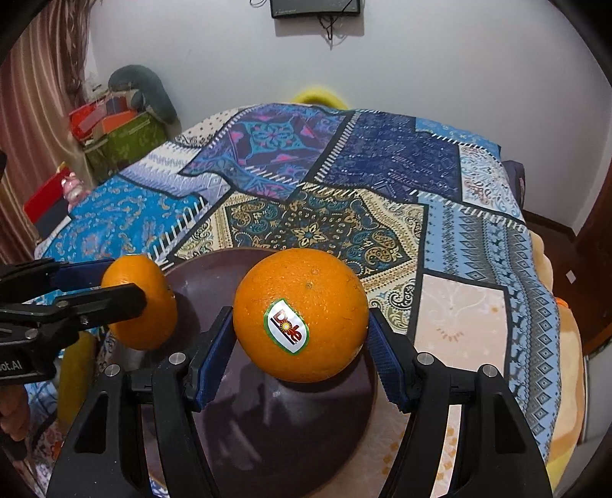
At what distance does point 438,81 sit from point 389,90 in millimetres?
256

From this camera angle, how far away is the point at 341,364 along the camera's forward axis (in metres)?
0.10

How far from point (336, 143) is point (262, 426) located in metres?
0.38

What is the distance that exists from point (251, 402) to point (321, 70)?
1218 millimetres

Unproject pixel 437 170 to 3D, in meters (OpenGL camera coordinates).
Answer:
(0.202, 0.122, -0.287)

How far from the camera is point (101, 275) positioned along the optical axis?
12.5 cm

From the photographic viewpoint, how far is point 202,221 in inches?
9.96

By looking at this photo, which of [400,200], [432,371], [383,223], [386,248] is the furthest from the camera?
[400,200]

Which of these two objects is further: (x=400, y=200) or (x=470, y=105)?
(x=470, y=105)

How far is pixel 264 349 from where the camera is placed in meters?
0.09

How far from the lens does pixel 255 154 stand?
13.00 inches

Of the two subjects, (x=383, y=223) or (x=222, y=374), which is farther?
(x=383, y=223)

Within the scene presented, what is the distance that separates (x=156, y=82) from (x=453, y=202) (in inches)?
60.53

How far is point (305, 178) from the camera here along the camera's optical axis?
307 mm

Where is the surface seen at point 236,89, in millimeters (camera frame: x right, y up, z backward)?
(-330, 875, -1009)

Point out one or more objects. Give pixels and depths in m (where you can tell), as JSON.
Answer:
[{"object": "yellow fruit", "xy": [77, 372]}, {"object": "plate", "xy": [306, 418], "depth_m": 0.117}]

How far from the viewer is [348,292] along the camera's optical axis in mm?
100

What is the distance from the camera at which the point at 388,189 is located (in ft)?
0.89
